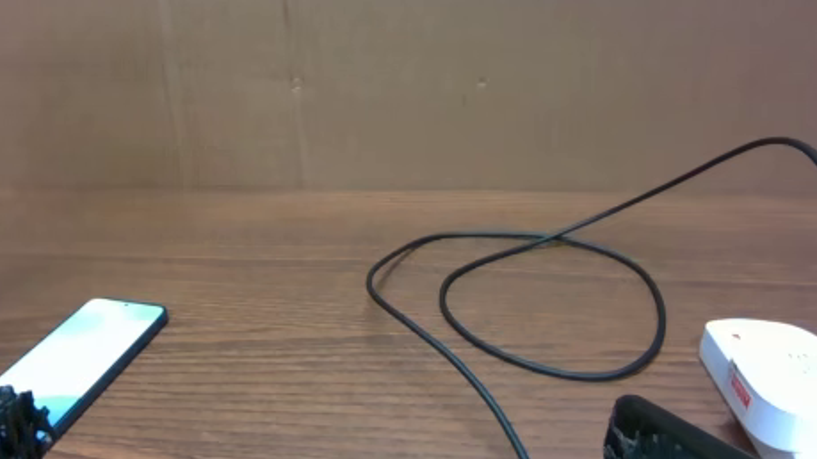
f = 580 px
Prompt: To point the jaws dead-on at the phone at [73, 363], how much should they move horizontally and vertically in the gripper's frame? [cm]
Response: To line the gripper up with the phone at [73, 363] in its own frame, it should move 17.6 cm left and 18.8 cm down.

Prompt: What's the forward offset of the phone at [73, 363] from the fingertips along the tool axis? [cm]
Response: Something like 24.3 cm.

